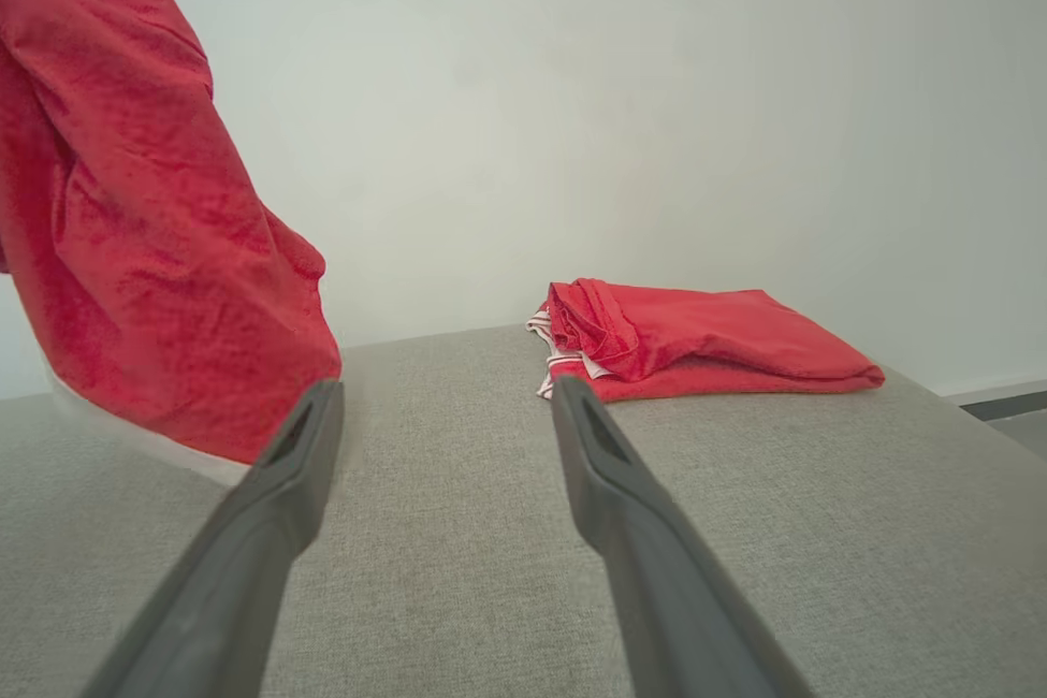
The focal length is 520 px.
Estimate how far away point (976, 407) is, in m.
0.761
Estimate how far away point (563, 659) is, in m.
0.201
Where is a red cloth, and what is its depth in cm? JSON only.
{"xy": [683, 343], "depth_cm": 34.0}
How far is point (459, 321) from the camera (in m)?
0.657
